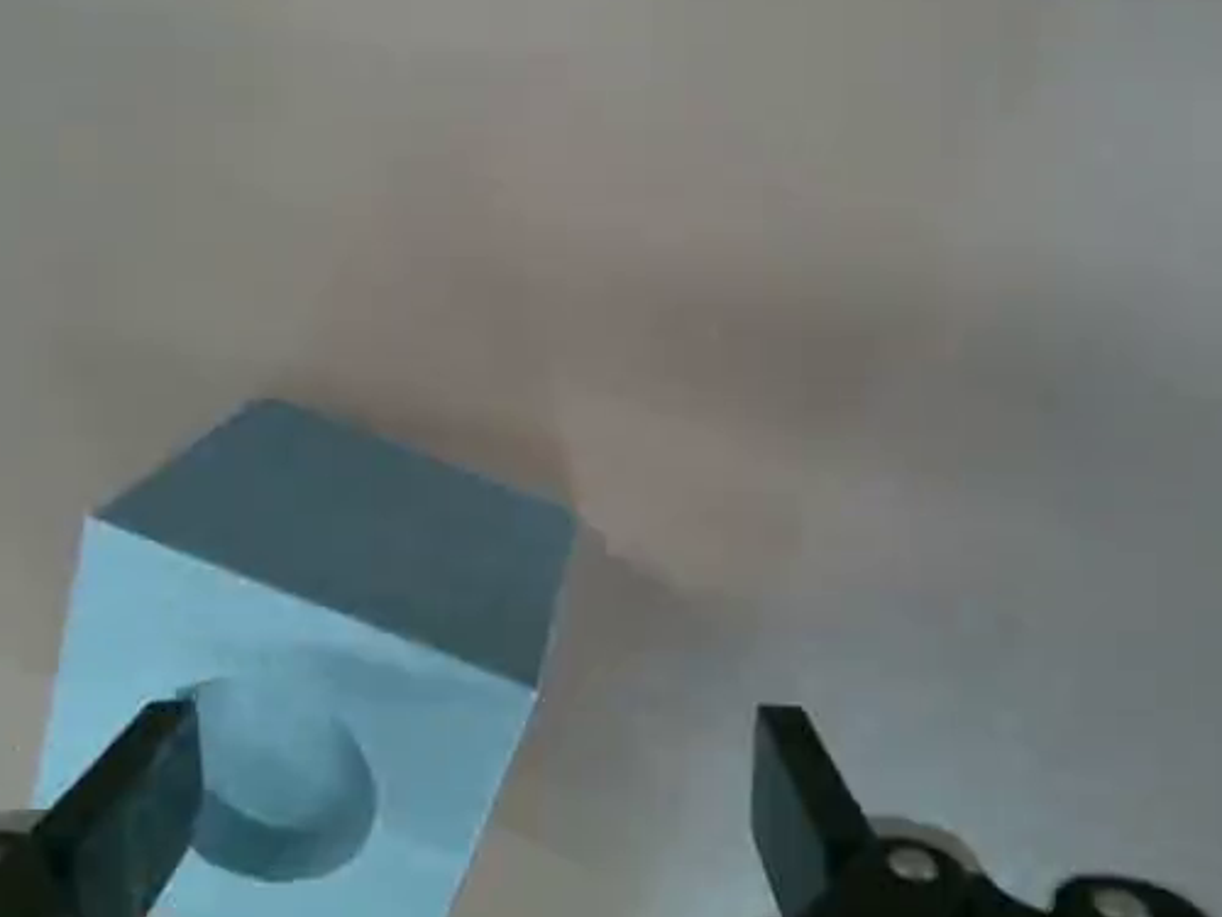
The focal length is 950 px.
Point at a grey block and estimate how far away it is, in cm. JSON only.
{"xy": [345, 592], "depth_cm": 18.3}
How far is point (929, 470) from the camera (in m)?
0.229
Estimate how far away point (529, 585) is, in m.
0.206
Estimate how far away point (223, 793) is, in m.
0.209
